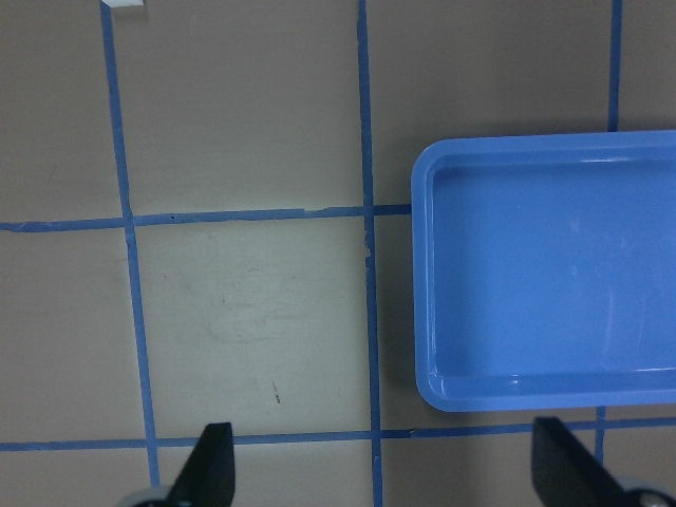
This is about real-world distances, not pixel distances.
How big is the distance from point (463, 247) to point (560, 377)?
0.566ft

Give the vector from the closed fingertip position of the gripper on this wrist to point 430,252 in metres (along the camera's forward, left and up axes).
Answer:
(0.326, -0.076, 0.058)

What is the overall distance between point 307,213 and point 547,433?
37.7 centimetres

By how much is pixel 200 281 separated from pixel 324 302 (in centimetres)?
12.9

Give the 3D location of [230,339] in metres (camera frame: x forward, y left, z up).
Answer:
(0.509, 0.117, -0.091)

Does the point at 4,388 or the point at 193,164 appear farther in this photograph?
the point at 4,388

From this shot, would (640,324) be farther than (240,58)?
Yes

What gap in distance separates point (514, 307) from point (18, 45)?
1.811 ft

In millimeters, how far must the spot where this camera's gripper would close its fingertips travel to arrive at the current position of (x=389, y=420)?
385

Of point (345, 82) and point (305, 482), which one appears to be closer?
point (345, 82)

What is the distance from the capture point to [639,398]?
19.24 inches

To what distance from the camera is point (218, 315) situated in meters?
0.505

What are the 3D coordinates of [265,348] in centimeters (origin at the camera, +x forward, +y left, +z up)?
(51.1, 8.0, -10.0)

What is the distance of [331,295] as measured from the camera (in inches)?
19.77

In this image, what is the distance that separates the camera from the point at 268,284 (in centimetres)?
50.1

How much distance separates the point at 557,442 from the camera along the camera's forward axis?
0.129m

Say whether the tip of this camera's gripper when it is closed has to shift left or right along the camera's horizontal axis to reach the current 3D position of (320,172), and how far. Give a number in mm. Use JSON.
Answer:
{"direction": "left", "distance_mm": 34}

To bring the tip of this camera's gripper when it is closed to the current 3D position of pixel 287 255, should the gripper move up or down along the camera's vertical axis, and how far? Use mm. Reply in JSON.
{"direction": "up", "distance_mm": 56}

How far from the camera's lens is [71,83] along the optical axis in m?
0.471

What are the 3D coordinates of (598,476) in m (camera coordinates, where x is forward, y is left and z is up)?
(0.112, -0.059, -0.052)

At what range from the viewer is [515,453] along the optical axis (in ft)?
1.736

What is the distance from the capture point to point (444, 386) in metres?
0.504

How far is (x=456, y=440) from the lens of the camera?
0.527 meters

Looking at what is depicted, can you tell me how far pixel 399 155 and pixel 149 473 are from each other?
433mm

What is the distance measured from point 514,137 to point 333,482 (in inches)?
15.91
